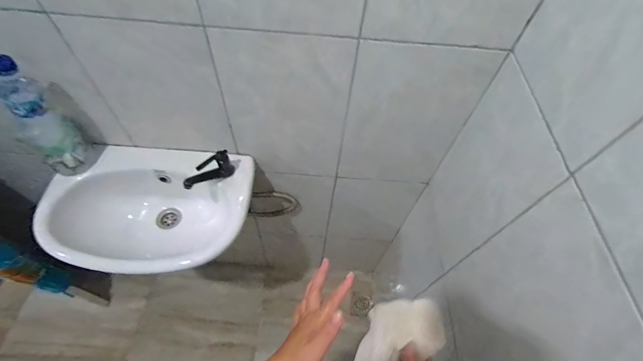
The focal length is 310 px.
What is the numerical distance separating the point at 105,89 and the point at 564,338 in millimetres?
836

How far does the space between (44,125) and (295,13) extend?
52.8cm

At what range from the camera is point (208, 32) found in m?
0.489

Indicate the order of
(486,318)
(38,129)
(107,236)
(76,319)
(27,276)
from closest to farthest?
1. (486,318)
2. (38,129)
3. (107,236)
4. (27,276)
5. (76,319)

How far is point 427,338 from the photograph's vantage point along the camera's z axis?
0.408m

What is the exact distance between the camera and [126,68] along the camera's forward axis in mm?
588

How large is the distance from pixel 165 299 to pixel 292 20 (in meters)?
1.226

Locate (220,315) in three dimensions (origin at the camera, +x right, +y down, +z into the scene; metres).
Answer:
(-0.414, 0.553, 1.271)

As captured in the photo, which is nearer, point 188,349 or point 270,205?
point 270,205

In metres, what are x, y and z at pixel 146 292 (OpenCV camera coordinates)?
(-0.708, 0.453, 1.265)

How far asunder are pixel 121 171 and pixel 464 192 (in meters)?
0.754

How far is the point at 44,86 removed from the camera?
563 millimetres

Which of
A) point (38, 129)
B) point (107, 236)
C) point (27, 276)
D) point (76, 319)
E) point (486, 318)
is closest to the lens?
point (486, 318)

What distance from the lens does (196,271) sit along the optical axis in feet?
4.285

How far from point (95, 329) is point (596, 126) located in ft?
5.183

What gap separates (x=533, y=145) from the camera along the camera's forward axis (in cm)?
42.3

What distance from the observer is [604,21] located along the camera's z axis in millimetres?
330

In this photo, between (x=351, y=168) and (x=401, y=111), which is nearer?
(x=401, y=111)

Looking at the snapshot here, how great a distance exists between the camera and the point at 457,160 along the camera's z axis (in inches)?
25.52

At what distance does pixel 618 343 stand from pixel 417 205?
1.947ft

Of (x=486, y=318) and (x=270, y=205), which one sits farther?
(x=270, y=205)

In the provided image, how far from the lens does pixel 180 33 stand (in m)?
0.511

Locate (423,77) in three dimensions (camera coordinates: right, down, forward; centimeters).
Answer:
(18.1, -18.4, 55.4)
